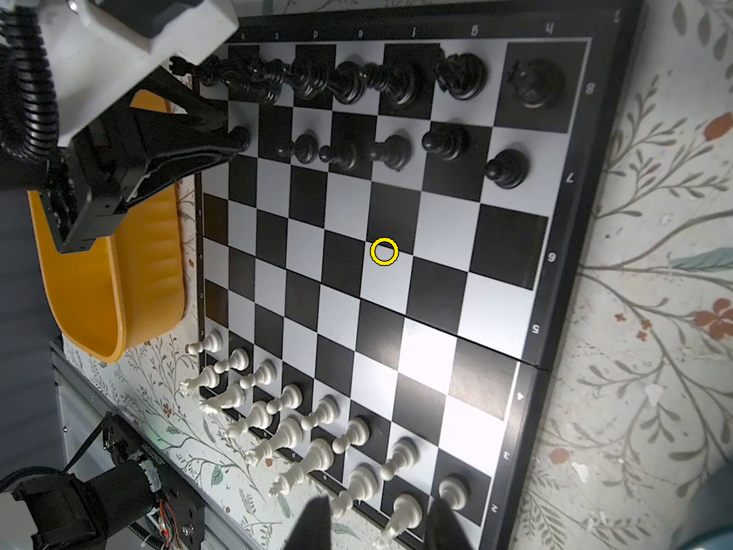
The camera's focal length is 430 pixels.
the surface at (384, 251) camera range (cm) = 24
